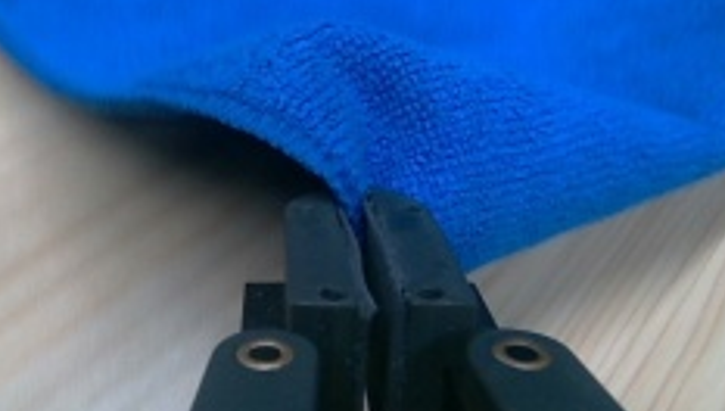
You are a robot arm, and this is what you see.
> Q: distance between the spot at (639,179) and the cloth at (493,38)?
7.0 cm
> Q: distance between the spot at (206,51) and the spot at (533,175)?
10.1 cm
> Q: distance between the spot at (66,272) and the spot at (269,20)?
9.6 cm
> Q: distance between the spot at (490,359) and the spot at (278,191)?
10.7 cm
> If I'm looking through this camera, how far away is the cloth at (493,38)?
20.5 cm
